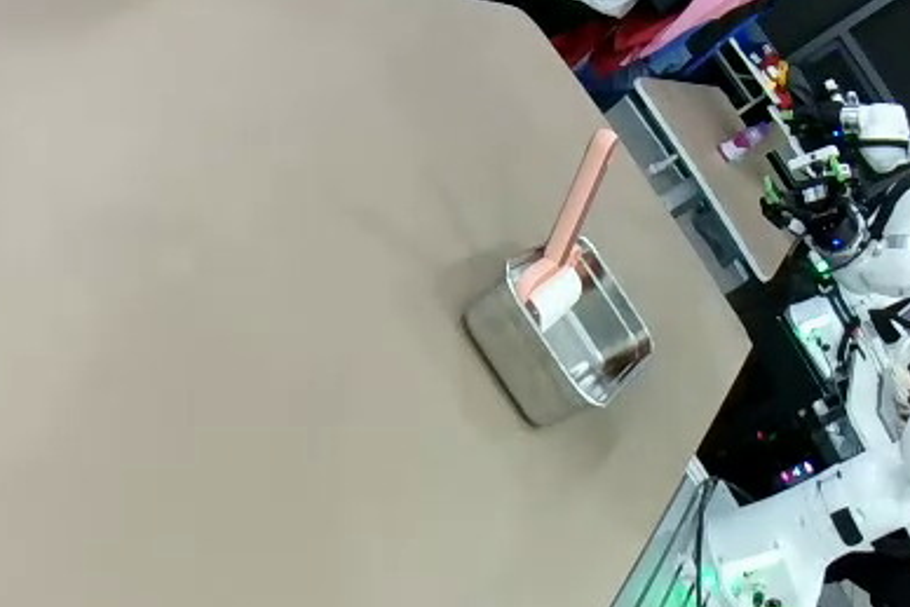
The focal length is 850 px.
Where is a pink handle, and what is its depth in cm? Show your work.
Location: (559, 249)
Edges: (534, 293), (616, 135)
Size in the image = sqrt((616 - 534)^2 + (293 - 135)^2) = 178 px
Real size: about 13.3 cm
Distance = focal length * real size / size in the image = 850 * 13.3 / 178 = 63.5 cm
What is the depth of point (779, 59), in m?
4.267
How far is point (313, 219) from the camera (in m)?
0.547
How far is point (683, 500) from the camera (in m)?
1.112
